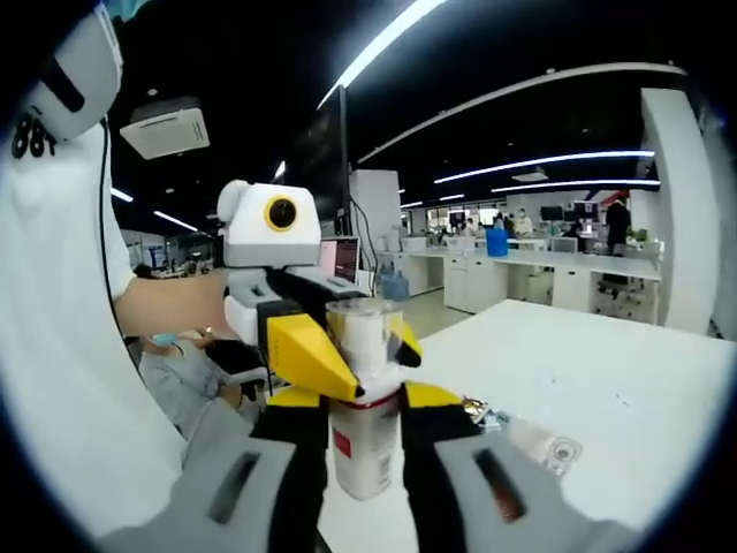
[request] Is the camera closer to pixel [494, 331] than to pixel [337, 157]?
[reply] no
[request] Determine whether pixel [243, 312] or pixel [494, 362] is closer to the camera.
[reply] pixel [243, 312]
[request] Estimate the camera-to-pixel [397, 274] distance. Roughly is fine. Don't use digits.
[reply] three hundred ninety-three centimetres
